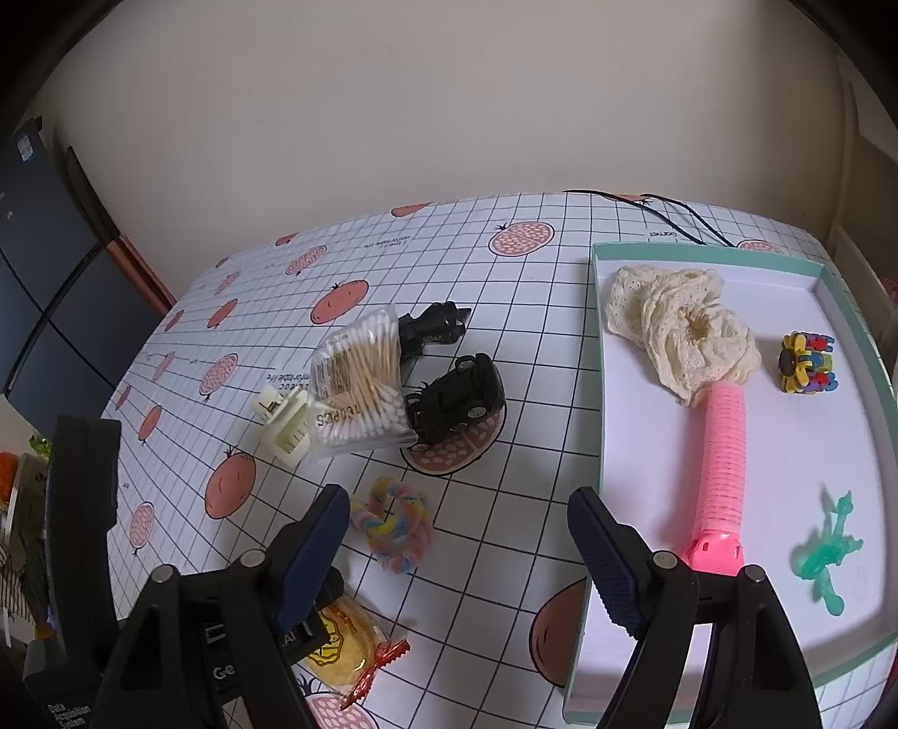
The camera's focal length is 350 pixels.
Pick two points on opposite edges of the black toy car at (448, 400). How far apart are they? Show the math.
True size: about 3.4 cm
Edges: (437, 379), (464, 429)
Size in the image = sqrt((464 - 437)^2 + (429 - 379)^2) = 57 px
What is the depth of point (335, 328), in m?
0.325
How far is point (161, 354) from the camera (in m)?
0.510
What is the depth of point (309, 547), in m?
0.078
